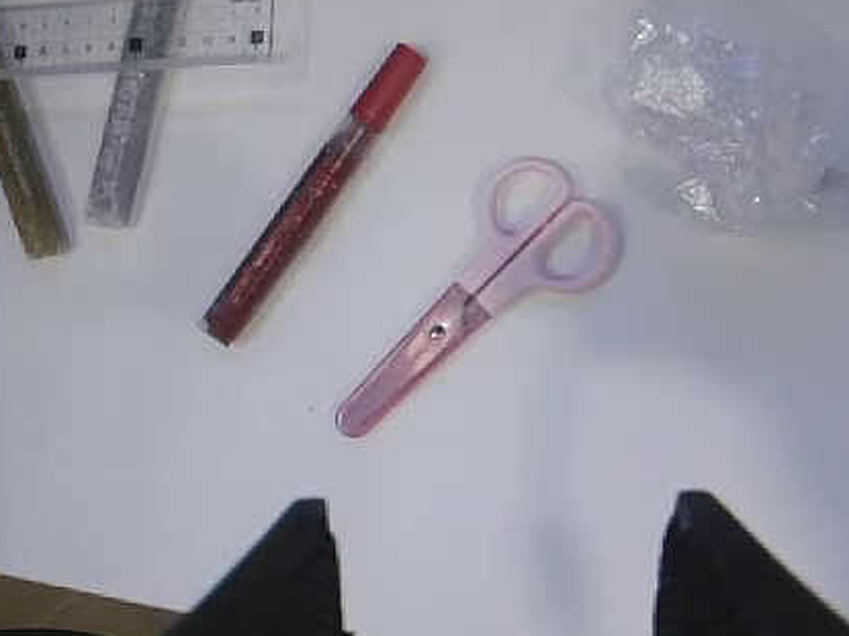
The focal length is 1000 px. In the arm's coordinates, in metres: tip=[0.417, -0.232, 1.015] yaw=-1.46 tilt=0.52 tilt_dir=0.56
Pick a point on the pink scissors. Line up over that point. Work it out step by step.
Pink scissors: at (512, 264)
Spot straight below the gripper: (638, 411)
Error right in the image ≈ -0.044 m
Error up in the image ≈ 0.051 m
Image right, in the arm's axes = (cos(yaw), sin(yaw)) = (cos(-1.46), sin(-1.46)) = (0.111, -0.994)
Image up, in the arm's axes = (-sin(yaw), cos(yaw)) = (0.994, 0.111)
Move = error right * image right + error up * image up = -0.044 * (0.111, -0.994) + 0.051 * (0.994, 0.111) = (0.046, 0.049) m
Goal = tip + move = (0.417, -0.232) + (0.046, 0.049) = (0.463, -0.183) m
Distance to move = sqrt(0.046^2 + 0.049^2) = 0.067 m
Lined up already (within 0.02 m)? 0.067 >= 0.02, so no
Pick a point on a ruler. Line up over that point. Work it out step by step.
Ruler: at (221, 25)
Spot straight below the gripper: (638, 411)
Error right in the image ≈ -0.158 m
Error up in the image ≈ 0.146 m
Image right, in the arm's axes = (cos(yaw), sin(yaw)) = (cos(-1.46), sin(-1.46)) = (0.111, -0.994)
Image up, in the arm's axes = (-sin(yaw), cos(yaw)) = (0.994, 0.111)
Move = error right * image right + error up * image up = -0.158 * (0.111, -0.994) + 0.146 * (0.994, 0.111) = (0.128, 0.173) m
Goal = tip + move = (0.417, -0.232) + (0.128, 0.173) = (0.545, -0.059) m
Distance to move = sqrt(0.128^2 + 0.173^2) = 0.215 m
Lined up already (within 0.02 m)? 0.215 >= 0.02, so no
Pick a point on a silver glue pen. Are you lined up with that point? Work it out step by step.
Silver glue pen: at (125, 135)
Spot straight below the gripper: (638, 411)
Error right in the image ≈ -0.198 m
Error up in the image ≈ 0.104 m
Image right, in the arm's axes = (cos(yaw), sin(yaw)) = (cos(-1.46), sin(-1.46)) = (0.111, -0.994)
Image up, in the arm's axes = (-sin(yaw), cos(yaw)) = (0.994, 0.111)
Move = error right * image right + error up * image up = -0.198 * (0.111, -0.994) + 0.104 * (0.994, 0.111) = (0.081, 0.208) m
Goal = tip + move = (0.417, -0.232) + (0.081, 0.208) = (0.498, -0.024) m
Distance to move = sqrt(0.081^2 + 0.208^2) = 0.223 m
Lined up (within 0.02 m)? 0.223 >= 0.02, so no
